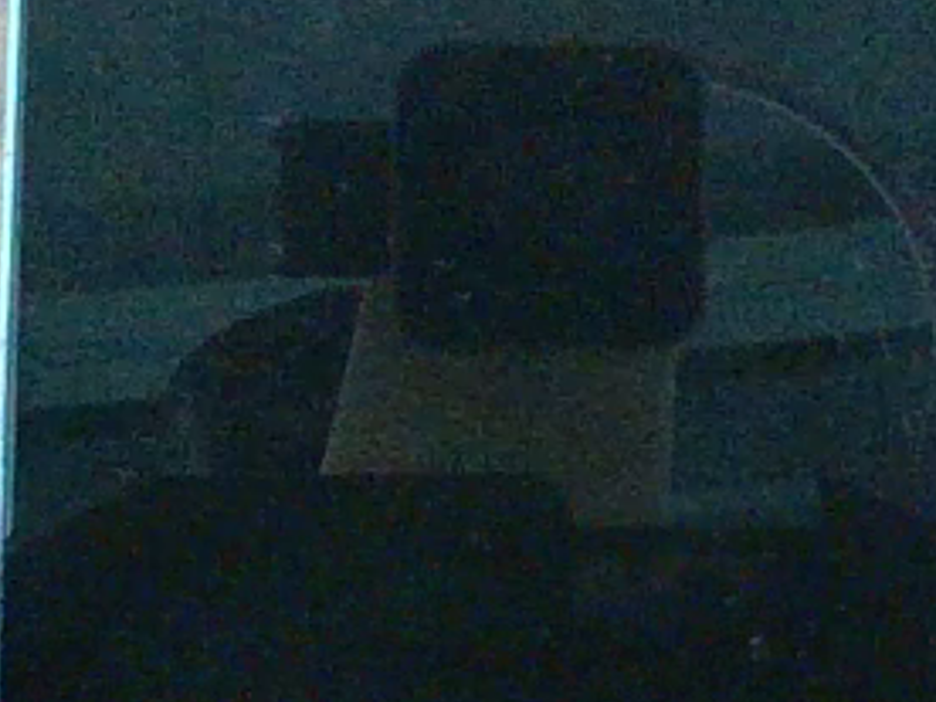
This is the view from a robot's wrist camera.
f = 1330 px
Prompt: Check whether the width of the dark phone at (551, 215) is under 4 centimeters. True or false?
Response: true

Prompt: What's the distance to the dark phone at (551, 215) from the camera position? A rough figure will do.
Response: 9 centimeters

